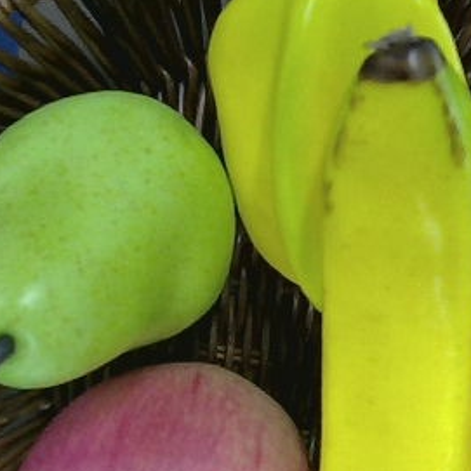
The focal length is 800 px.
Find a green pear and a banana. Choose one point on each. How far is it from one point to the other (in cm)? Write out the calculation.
Green pear: pixel (89, 242), depth: about 17.4 cm
Banana: pixel (405, 225), depth: about 16.0 cm
Offset in the image plane: about 6.7 cm
Depth offset = 17.4 - 16.0 = 1.4 cm
Distance = sqrt(offset in the image plane^2 + depth offset^2) = sqrt(6.7^2 + 1.4^2) = 6.8 cm
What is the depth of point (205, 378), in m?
0.22
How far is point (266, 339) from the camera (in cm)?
26.1
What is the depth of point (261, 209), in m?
0.21
